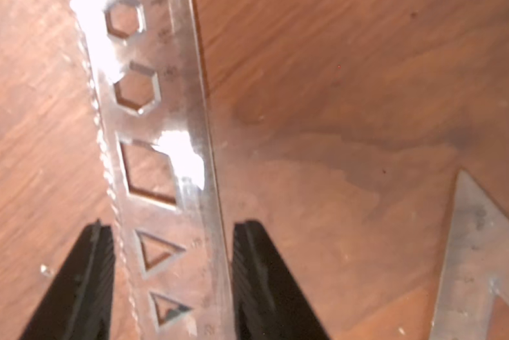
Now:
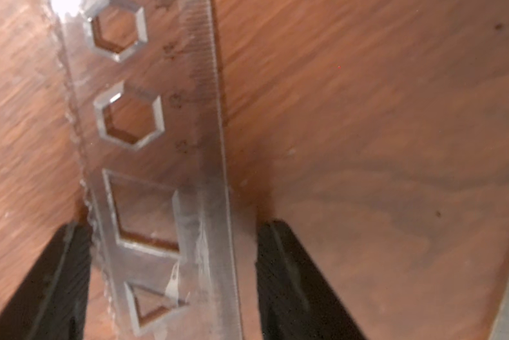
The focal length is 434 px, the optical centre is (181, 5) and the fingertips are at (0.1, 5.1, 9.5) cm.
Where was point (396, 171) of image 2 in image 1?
[345, 134]
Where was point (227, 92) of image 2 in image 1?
[208, 69]
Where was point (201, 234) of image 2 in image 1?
[192, 190]
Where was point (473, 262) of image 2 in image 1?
[418, 214]
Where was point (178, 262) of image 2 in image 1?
[175, 213]
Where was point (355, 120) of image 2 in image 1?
[309, 91]
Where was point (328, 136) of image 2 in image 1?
[289, 105]
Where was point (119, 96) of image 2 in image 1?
[126, 73]
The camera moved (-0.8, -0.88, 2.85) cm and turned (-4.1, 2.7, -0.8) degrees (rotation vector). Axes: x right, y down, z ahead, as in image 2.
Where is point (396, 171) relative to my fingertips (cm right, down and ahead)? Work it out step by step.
Same point in image 1: (345, 134)
Lens distortion: small
Without the rotation = (345, 134) rotated by (4.1, -2.7, 0.8) degrees = (318, 101)
Parallax in x = 318 - 396 = -78 px
Pixels from centre = 318 - 181 = 137 px
Depth = (focal length × move right - pixels from centre × move ahead) / parallax = (434 × (-0.8) - 137 × 2.85) / (-78) = (-347.2 - 390.45) / (-78) = -737.65 / (-78) = 9.5 cm
Right of the camera ≈ 4.7 cm
Down from the camera ≈ 3.4 cm
From the fingertips = (right, down, depth) - fingertips = (4.7, 3.4, 9.5) - (0.1, 5.1, 9.5) = (4.6, -1.7, 0.0) cm
Between the fingers? maybe
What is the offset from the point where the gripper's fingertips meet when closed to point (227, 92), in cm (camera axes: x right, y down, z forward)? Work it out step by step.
Same point in image 1: (208, 69)
Lens distortion: small
Without the rotation = (208, 69) rotated by (4.1, -2.7, 0.8) degrees = (187, 38)
Parallax in y = 38 - 92 = -54 px
Pixels from centre = 38 - 5 = 33 px
Depth = (focal length × move down - pixels from centre × move ahead) / parallax = (434 × (-0.88) - 33 × 2.85) / (-54) = (-381.92 - 94.05) / (-54) = -475.97 / (-54) = 8.8 cm
Right of the camera ≈ 0.9 cm
Down from the camera ≈ 1.6 cm
From the fingertips = (right, down, depth) - fingertips = (0.9, 1.6, 8.8) - (0.1, 5.1, 9.5) = (0.8, -3.5, -0.7) cm
Between the fingers? no
